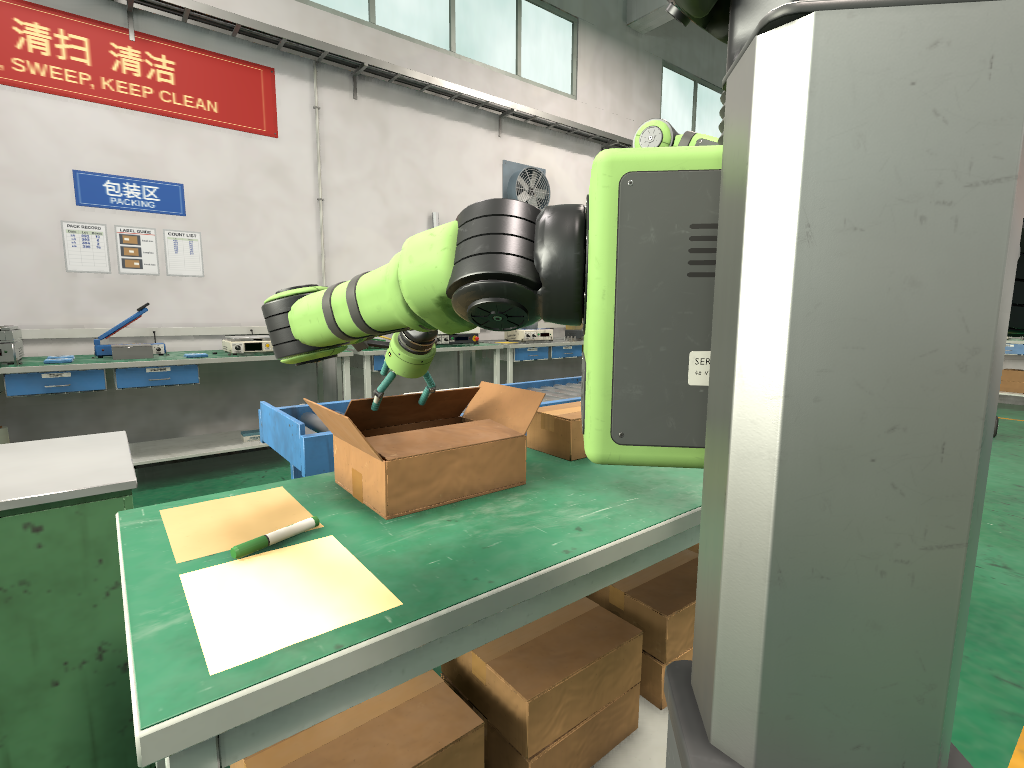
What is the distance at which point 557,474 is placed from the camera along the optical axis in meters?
1.107

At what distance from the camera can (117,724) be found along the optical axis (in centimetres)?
112.6

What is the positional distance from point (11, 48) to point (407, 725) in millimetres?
4357

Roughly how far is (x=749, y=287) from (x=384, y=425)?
0.925 metres

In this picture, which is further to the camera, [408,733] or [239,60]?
[239,60]

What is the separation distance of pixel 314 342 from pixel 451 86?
4766 millimetres

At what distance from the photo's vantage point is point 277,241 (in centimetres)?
408.4

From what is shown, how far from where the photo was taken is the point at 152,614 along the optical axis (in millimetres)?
592

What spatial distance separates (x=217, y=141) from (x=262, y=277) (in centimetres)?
98.4

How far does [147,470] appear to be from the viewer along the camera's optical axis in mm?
3648

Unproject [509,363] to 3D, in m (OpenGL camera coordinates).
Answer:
(-0.023, 0.187, -4.763)

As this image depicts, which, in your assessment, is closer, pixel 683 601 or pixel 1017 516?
pixel 683 601

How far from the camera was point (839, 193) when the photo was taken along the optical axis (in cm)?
23.7

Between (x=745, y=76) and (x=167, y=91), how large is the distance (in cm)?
449.2

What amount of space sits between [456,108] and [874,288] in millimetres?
5367

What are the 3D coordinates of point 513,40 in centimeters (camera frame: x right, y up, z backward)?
(1.5, 347.6, -527.6)

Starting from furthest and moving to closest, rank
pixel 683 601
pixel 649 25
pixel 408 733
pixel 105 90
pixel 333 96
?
pixel 649 25 > pixel 333 96 > pixel 105 90 > pixel 683 601 > pixel 408 733

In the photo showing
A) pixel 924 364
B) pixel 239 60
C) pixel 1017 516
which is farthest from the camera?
pixel 239 60

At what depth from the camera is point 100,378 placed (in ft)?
9.671

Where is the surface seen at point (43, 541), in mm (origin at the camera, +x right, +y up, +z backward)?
(-912, -307, -1015)

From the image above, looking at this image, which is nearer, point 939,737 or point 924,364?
point 924,364

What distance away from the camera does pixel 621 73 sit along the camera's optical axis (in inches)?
244.22

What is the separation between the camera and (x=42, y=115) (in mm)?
3187
